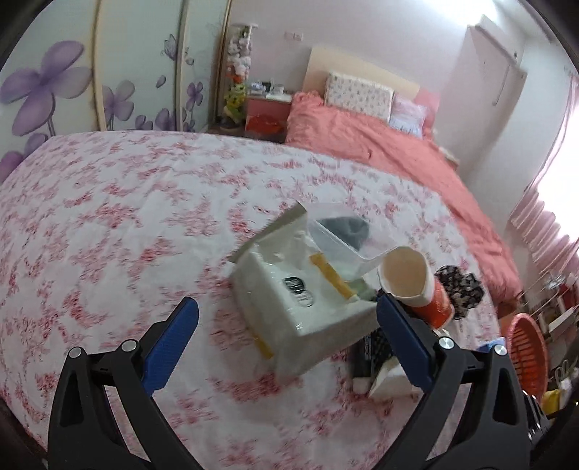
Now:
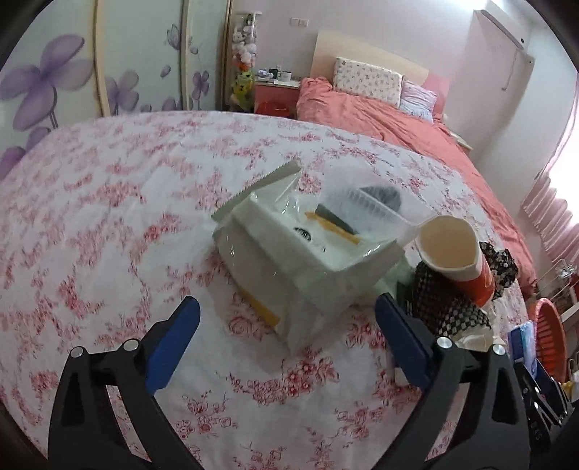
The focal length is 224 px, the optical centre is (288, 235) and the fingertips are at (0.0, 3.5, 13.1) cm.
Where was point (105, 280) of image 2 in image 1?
[107, 295]
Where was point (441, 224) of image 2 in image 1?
[400, 254]
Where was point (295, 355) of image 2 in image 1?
[268, 363]
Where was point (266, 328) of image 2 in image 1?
[244, 340]
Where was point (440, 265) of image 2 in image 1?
[396, 294]
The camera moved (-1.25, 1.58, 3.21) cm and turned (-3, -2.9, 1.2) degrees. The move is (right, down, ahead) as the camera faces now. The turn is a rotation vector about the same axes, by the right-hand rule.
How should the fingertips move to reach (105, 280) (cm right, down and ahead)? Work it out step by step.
In image 1: (107, 295)
Lens distortion: too large to triangulate
Depth by eye ≈ 14.1 cm
Right of the camera ≈ -15.6 cm
Down from the camera ≈ 3.8 cm
From the fingertips = (right, down, depth) - fingertips = (-15.6, 3.8, 14.1) - (0.0, 3.5, 13.1) = (-15.6, 0.3, 1.0) cm
Between the fingers? no
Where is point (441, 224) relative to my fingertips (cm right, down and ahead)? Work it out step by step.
In image 1: (400, 254)
Lens distortion: too large to triangulate
Depth by eye ≈ 15.6 cm
Right of the camera ≈ 12.8 cm
Down from the camera ≈ -0.9 cm
From the fingertips = (right, down, depth) - fingertips = (12.8, -0.9, 15.6) - (0.0, 3.5, 13.1) = (12.8, -4.4, 2.5) cm
Between the fingers? no
